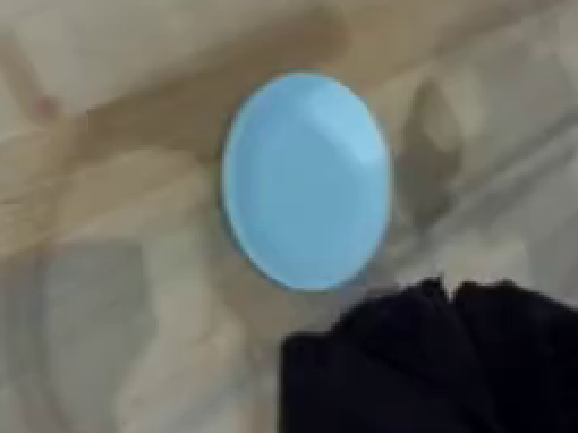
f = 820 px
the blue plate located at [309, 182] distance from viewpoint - 43.9 cm
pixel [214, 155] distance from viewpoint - 40.7 cm
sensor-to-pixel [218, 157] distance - 40.8 cm
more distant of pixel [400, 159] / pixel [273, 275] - pixel [400, 159]
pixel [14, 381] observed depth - 33.6 cm
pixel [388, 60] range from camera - 48.8 cm
